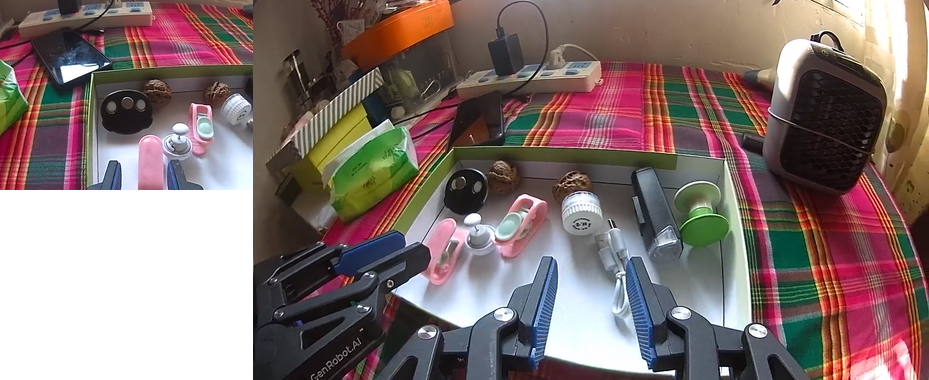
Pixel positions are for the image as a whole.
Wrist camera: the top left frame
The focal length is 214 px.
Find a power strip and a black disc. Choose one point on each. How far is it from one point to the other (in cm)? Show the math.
Power strip: pixel (88, 17), depth ≈ 34.0 cm
Black disc: pixel (126, 112), depth ≈ 19.0 cm
Offset in the image plane ≈ 18.6 cm
Depth offset = 34.0 - 19.0 = 15.0 cm
Distance = √(offset in the image plane² + depth offset²) = √(18.6² + 15.0²) = 23.9 cm
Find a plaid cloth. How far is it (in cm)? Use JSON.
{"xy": [5, 189], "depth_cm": 15.1}
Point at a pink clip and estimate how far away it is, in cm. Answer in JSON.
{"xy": [200, 126], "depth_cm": 17.3}
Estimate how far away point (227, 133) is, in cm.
19.5
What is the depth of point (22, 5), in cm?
42.6
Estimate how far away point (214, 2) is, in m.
0.50
